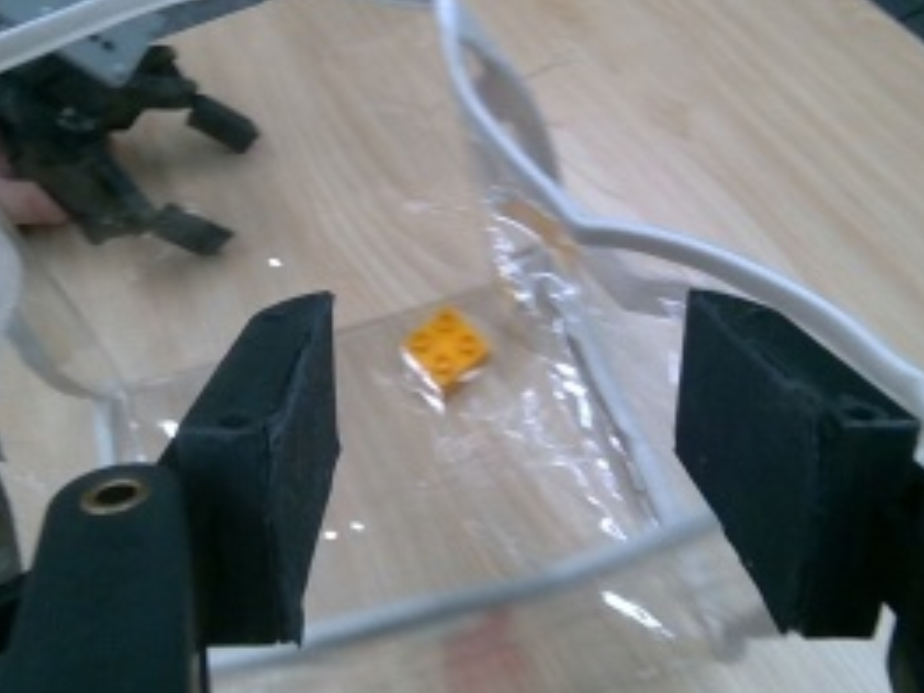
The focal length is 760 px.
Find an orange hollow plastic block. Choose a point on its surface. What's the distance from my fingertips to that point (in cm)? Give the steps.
Where the fingertips would meet: at (503, 338), depth ≈ 11.2 cm
Orange hollow plastic block: at (446, 348), depth ≈ 36.8 cm
Ahead = object depth − fingertip depth = 36.8 − 11.2 = 25.6 cm
Right of the fingertips ≈ -0.7 cm
Down from the fingertips ≈ 2.0 cm
Total distance = √(ahead² + right² + down²) = √(25.6² + (-0.7)² + 2.0²) = 25.7 cm
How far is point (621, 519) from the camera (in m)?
0.343
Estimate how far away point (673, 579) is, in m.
0.328
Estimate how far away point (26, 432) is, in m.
0.376
